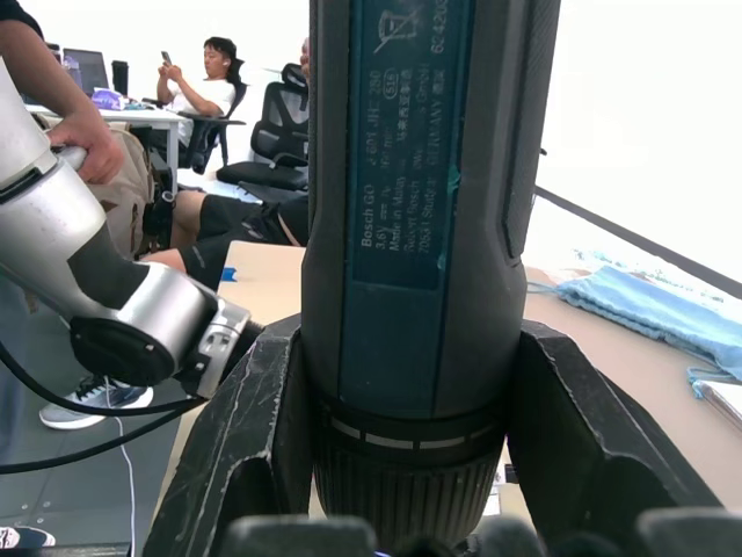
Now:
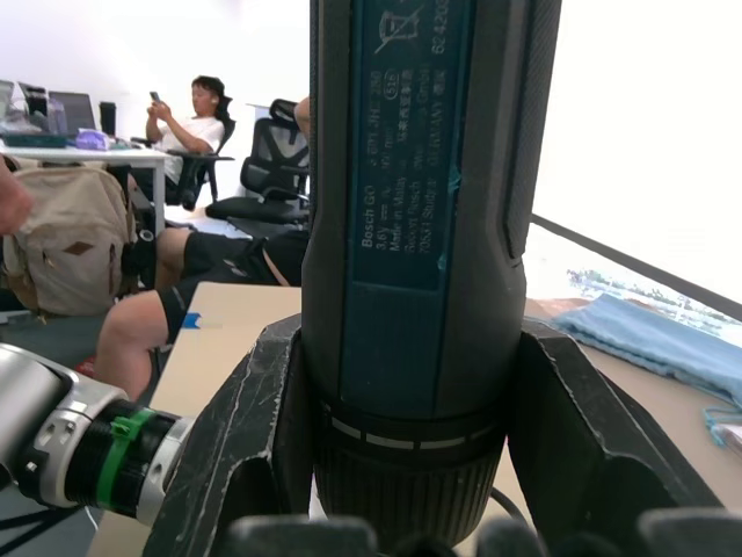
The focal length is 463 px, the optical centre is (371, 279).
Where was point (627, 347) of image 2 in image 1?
[624, 313]
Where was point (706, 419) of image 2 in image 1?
[689, 376]
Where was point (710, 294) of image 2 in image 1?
[707, 270]
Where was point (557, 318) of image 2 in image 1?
[561, 285]
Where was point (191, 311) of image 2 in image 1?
[227, 266]
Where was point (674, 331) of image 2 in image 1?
[668, 301]
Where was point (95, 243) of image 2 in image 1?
[119, 202]
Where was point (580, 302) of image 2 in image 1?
[583, 272]
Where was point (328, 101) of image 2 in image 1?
on the gripper
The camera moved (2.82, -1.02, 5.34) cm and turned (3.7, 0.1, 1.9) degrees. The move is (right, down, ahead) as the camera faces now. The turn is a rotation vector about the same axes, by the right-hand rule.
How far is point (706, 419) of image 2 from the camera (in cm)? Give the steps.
In image 1: (689, 376)
Lens distortion: small
Corrected for the turn = (689, 376) rotated by (-3.7, -0.1, -1.9) degrees = (696, 397)
Shift in y = 397 - 419 = -22 px
Pixels from centre = 397 - 279 = 118 px
Depth = (focal length * move down - pixels from centre * move ahead) / shift = (463 * (-1.02) - 118 * 5.34) / (-22) = (-472.26 - 630.12) / (-22) = -1102.38 / (-22) = 50.1 cm
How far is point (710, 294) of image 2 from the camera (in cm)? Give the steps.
In image 1: (707, 270)
Lens distortion: small
Corrected for the turn = (707, 270) rotated by (-3.7, -0.1, -1.9) degrees = (706, 289)
Shift in y = 289 - 294 = -5 px, too small to triangulate
Estimated depth: about 81.9 cm
